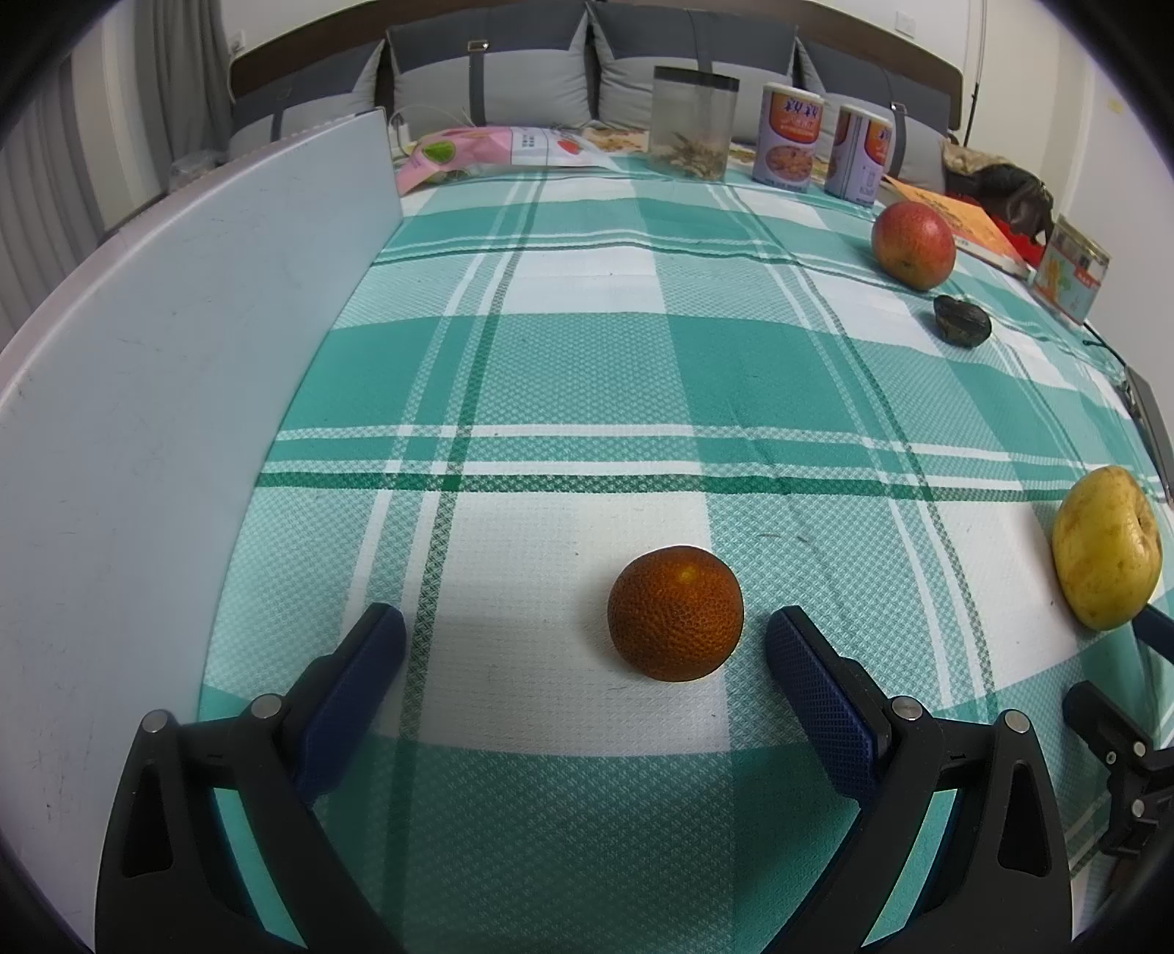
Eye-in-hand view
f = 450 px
Towing the small orange fruit at (674, 604) and the shiny red apple at (910, 236) away from the lens together, is the small orange fruit at (674, 604) the trailing one?
=> Yes
In a camera coordinate system whose z axis points into the scene, would the small orange fruit at (674, 604) sit at a lower z than the shiny red apple at (910, 236)?
=> Yes
If you tore the picture into two strips with a vertical tear separating the small orange fruit at (674, 604) from the shiny red apple at (910, 236), which strip would the small orange fruit at (674, 604) be on, the right or left strip?
=> Left
Suppose someone at the camera is told the small orange fruit at (674, 604) is leftward of the shiny red apple at (910, 236). Were they told the truth?
=> Yes
